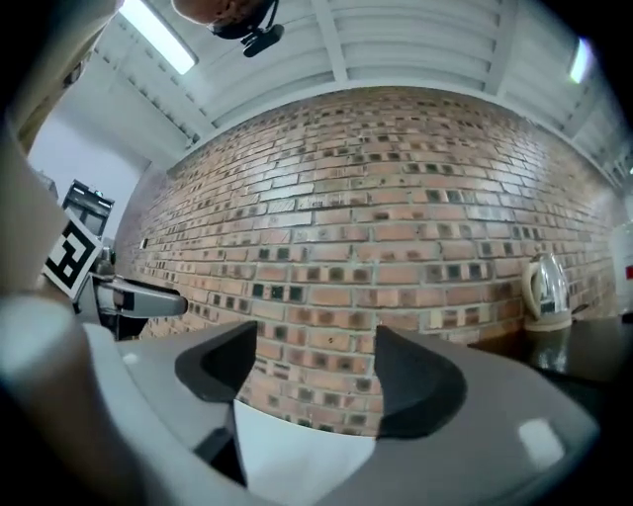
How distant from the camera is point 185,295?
1.629 feet
